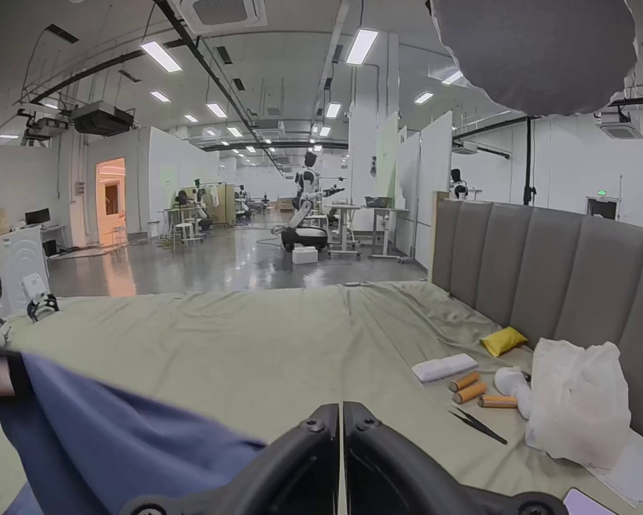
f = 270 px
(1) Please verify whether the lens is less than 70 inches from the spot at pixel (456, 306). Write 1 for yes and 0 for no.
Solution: 1
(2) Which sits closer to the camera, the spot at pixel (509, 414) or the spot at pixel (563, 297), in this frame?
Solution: spot at pixel (509, 414)
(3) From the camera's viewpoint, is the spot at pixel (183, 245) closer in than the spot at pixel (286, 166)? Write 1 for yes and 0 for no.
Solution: 1
